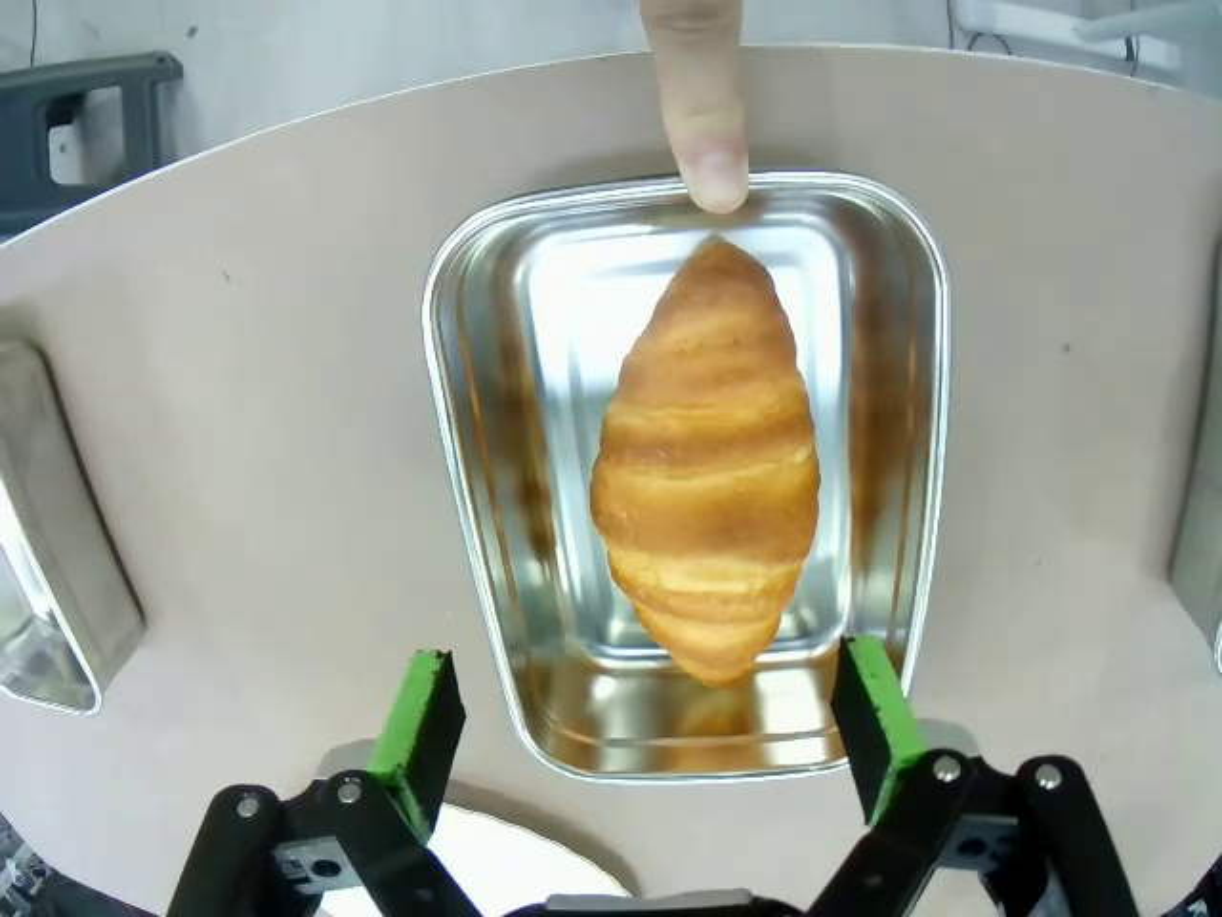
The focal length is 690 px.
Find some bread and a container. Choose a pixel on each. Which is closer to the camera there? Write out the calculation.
Bread: at (707, 469), depth ≈ 16.9 cm
Container: at (545, 285), depth ≈ 19.9 cm
Depths: 16.9 < 19.9
Closer to the camera: bread
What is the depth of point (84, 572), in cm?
24.5
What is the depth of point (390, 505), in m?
0.243
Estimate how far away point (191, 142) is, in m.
0.912
